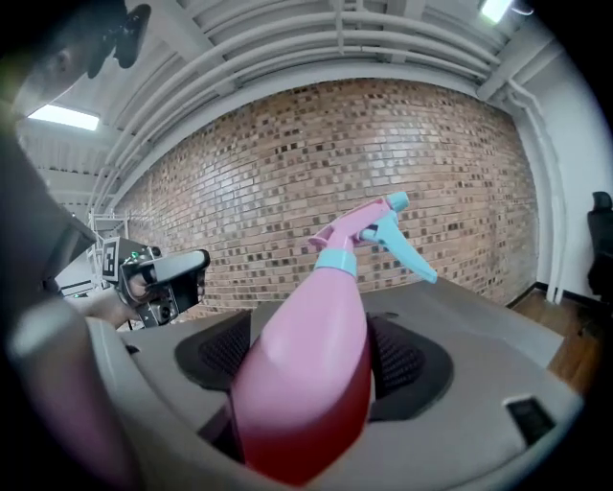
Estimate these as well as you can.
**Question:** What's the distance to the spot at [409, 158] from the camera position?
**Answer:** Depth: 31.3 in.

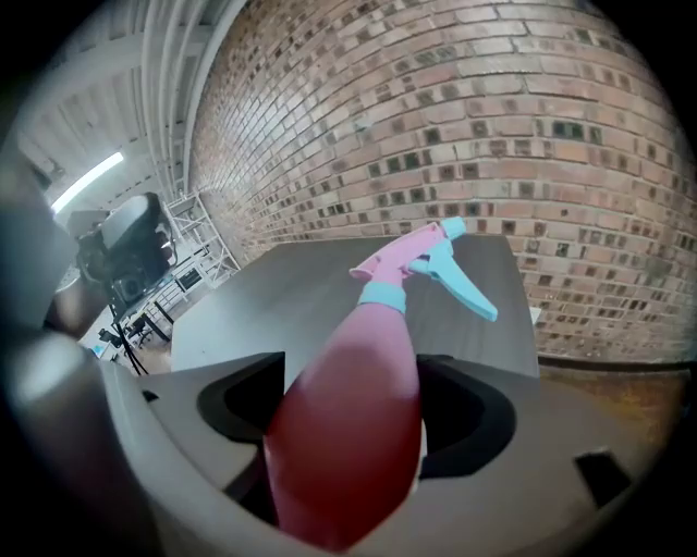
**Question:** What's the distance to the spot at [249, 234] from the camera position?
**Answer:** Depth: 64.0 in.

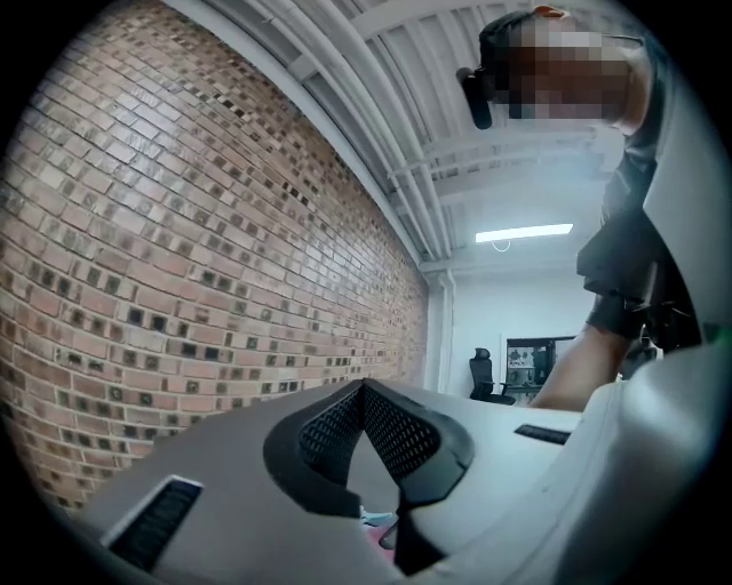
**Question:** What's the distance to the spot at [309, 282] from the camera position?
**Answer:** Depth: 33.5 in.

